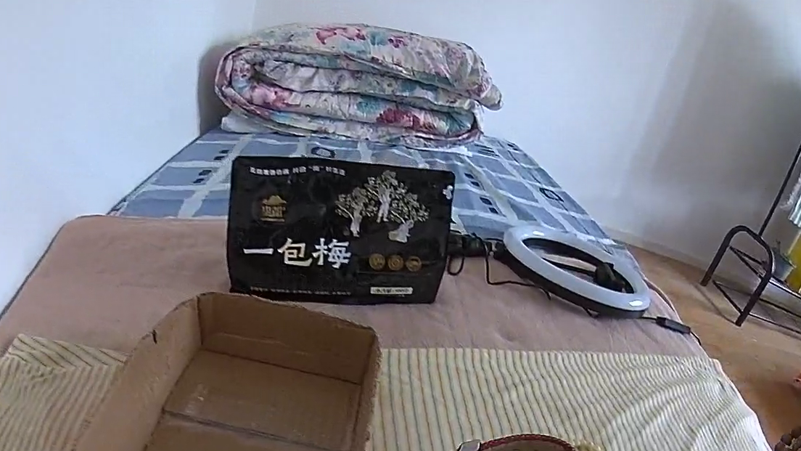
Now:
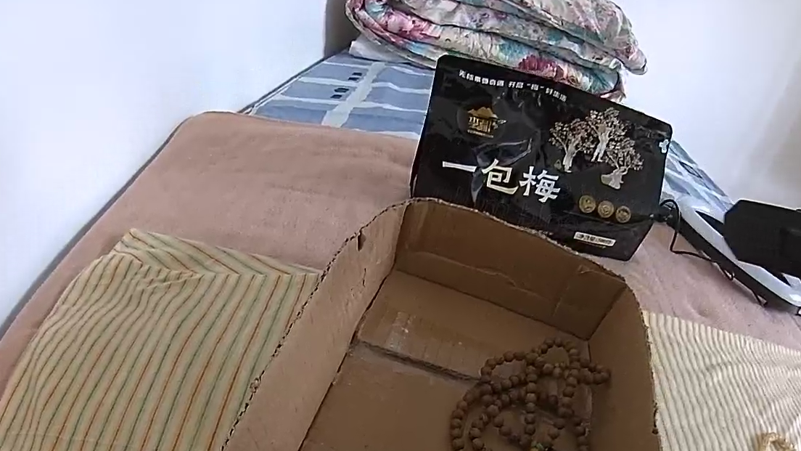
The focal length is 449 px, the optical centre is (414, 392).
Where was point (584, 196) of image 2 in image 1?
[373, 255]
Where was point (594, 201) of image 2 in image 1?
[384, 257]
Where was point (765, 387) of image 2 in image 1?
[573, 396]
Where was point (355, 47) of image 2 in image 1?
[226, 122]
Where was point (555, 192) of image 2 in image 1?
[347, 257]
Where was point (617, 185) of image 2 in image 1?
[404, 239]
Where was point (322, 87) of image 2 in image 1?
[188, 171]
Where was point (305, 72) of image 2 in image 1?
[177, 155]
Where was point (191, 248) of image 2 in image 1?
[59, 347]
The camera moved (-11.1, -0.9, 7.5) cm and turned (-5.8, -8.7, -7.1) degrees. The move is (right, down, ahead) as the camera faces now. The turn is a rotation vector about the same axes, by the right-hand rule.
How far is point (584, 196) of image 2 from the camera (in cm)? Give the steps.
In image 1: (373, 255)
Lens distortion: too large to triangulate
Depth: about 36.4 cm
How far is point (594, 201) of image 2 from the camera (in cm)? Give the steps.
In image 1: (384, 257)
Lens distortion: too large to triangulate
Depth: about 36.6 cm
